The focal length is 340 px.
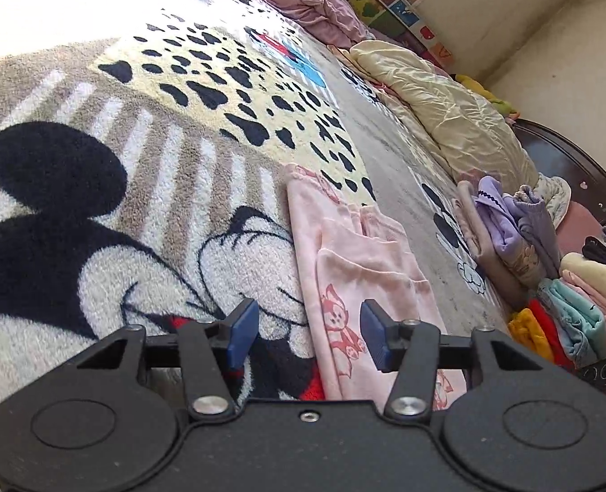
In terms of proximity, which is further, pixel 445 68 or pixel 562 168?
pixel 445 68

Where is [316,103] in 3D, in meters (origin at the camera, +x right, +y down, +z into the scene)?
(0.018, -0.201, 0.444)

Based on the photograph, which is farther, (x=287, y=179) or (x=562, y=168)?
(x=562, y=168)

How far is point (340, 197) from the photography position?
0.970 ft

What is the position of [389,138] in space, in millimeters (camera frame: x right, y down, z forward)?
(173, -214, 630)

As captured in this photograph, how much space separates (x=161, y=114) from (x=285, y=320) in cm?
15.6

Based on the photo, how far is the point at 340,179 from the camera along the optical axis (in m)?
0.323

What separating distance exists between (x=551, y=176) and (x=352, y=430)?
5.168 ft

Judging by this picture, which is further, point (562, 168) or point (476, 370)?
point (562, 168)

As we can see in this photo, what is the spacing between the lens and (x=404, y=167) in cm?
55.7

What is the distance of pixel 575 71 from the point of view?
1.152 m

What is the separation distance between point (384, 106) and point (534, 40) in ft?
5.036

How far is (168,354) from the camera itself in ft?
0.305

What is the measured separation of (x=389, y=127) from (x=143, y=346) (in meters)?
0.740

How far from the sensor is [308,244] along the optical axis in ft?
0.690

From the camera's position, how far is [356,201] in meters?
0.317

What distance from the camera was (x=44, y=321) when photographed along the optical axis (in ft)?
0.287

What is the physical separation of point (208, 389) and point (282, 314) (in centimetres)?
10.2

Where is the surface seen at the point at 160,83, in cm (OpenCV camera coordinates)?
(-11.1, -12.4, 21.9)

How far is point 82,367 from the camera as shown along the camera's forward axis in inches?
2.71

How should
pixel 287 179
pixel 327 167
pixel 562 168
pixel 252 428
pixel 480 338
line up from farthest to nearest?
pixel 562 168 > pixel 327 167 > pixel 287 179 > pixel 480 338 > pixel 252 428

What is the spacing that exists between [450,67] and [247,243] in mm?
1904

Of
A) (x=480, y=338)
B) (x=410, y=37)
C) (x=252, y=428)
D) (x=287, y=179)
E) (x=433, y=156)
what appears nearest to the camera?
(x=252, y=428)
